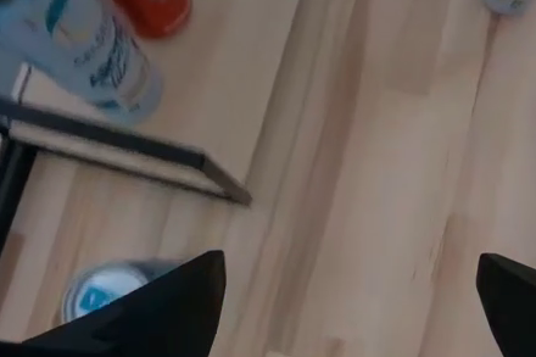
Prompt: Is a leftward sweep from the image centre the one that risks meeting the orange aluminium can located at <155, 3>?
a: yes b: no
Response: a: yes

Prompt: Is the sign of range_to(the orange aluminium can located at <155, 3>) minus range_to(the blue-topped can located at <49, 20>) negative or positive?
a: negative b: positive
Response: b: positive

Prompt: Does the blue-topped can located at <49, 20> fail to be farther from the camera than the orange aluminium can located at <155, 3>?
a: yes b: no
Response: a: yes

